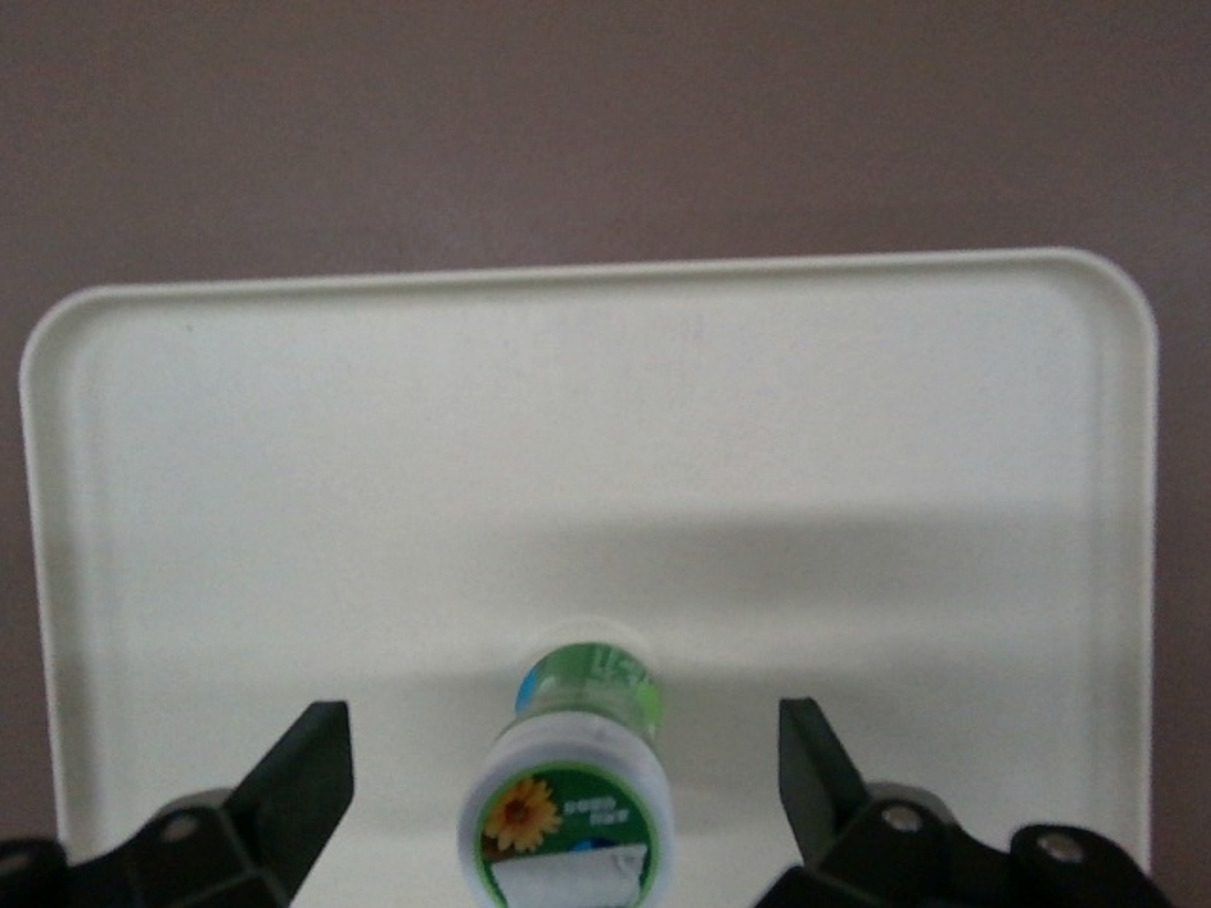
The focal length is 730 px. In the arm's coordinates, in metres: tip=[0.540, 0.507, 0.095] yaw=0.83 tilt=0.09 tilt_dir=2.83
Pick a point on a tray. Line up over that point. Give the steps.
Tray: at (852, 483)
Going straight down, the gripper lands at: (599, 592)
Offset right in the image ≈ 0.088 m
Offset up in the image ≈ 0.037 m
Image right, in the arm's axes = (cos(yaw), sin(yaw)) = (cos(0.83), sin(0.83)) = (0.675, 0.738)
Image up, in the arm's axes = (-sin(yaw), cos(yaw)) = (-0.738, 0.675)
Move = offset right · image right + offset up · image up = 0.088 · (0.675, 0.738) + 0.037 · (-0.738, 0.675) = (0.032, 0.090) m
New position = tip + move = (0.540, 0.507) + (0.032, 0.090) = (0.572, 0.597) m
Distance to move = √(0.032² + 0.090²) = 0.096 m
Lined up to begin with (within 0.02 m)? 0.096 ≥ 0.02, so no
